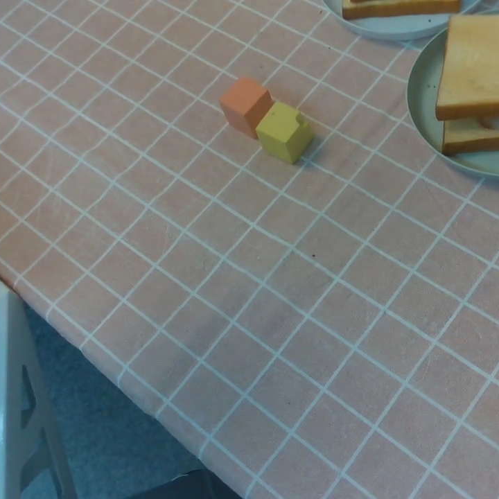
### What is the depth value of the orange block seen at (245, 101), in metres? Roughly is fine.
It's roughly 0.57 m from the lens.

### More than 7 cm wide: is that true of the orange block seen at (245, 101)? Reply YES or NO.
NO

